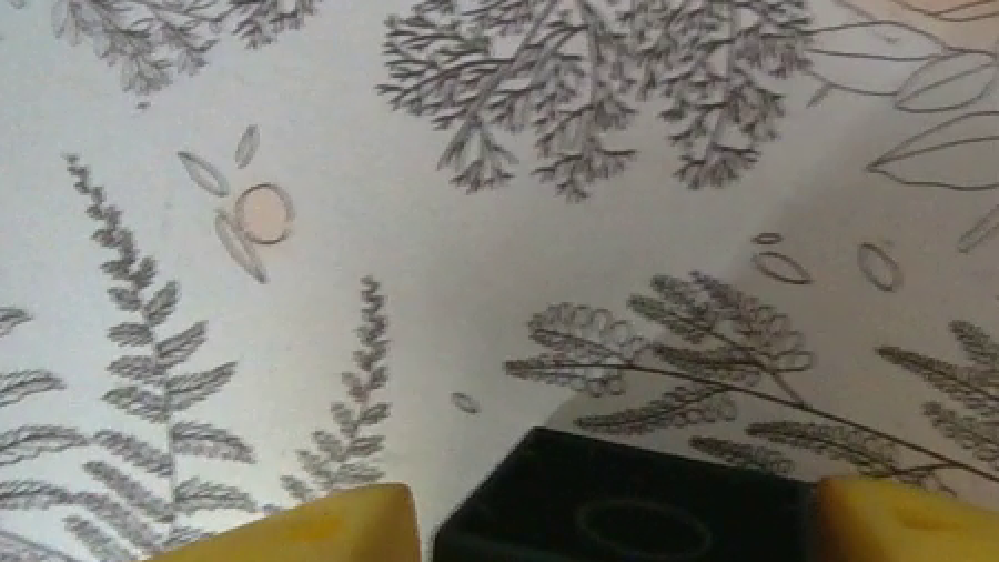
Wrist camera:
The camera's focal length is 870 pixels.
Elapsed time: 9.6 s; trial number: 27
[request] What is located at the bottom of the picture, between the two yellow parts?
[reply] It is a black object with flat faces and a faint oval ring on its surface.
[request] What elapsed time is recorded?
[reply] The recorded elapsed time is 9.6 s.
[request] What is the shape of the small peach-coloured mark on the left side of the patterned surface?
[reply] Round, like a circle
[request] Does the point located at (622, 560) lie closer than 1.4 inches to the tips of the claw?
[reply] yes
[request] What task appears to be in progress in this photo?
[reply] A gripper appears to be grasping or holding an object above a patterned surface.
